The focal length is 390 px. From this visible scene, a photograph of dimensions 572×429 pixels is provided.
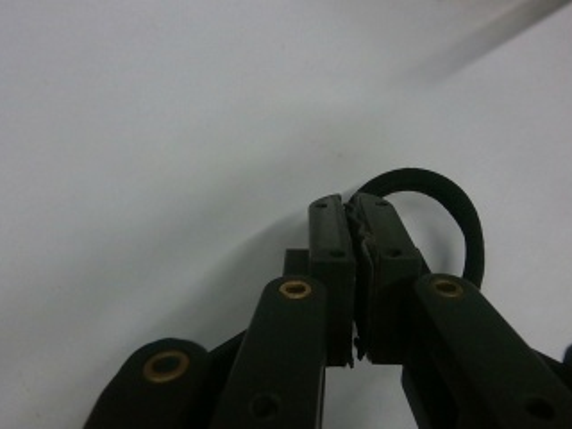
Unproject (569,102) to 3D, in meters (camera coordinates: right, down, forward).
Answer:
(0.116, -0.046, 0.150)

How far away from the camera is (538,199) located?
13.3cm

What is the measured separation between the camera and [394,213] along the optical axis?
94mm

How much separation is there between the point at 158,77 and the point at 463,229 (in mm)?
124

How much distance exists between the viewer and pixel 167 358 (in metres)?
0.063

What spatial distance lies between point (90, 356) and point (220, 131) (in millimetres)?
83

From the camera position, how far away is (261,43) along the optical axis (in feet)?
0.526

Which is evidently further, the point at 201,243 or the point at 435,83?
the point at 435,83

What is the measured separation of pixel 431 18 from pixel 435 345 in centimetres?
15.7

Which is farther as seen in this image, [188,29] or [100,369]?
[188,29]

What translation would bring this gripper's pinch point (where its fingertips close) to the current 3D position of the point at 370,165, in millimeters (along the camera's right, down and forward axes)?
(14, -25, 26)

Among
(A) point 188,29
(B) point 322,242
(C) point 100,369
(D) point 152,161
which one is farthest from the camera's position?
(A) point 188,29

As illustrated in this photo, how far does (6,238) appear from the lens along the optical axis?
12.8 centimetres

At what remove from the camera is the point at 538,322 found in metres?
0.117

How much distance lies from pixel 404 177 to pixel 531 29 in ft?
0.378

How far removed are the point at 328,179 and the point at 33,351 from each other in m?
0.103

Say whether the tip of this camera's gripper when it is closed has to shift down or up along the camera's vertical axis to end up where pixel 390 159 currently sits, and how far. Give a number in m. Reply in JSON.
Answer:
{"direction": "up", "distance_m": 0.027}

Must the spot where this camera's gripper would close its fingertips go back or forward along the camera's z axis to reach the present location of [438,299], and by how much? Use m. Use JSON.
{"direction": "back", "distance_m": 0.044}

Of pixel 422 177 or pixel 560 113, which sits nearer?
pixel 422 177

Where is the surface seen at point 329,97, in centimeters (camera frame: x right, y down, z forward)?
(1.7, -4.5, 15.0)

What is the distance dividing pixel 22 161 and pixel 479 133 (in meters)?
0.165

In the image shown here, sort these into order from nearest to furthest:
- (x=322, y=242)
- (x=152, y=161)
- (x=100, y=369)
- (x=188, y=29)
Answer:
(x=322, y=242)
(x=100, y=369)
(x=152, y=161)
(x=188, y=29)

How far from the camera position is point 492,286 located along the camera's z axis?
0.121m

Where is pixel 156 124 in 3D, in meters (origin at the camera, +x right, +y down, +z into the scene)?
(-0.047, -0.033, 0.145)

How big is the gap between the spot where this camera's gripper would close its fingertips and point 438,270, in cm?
2.8

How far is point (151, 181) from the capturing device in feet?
0.445

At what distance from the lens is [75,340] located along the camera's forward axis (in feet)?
0.379
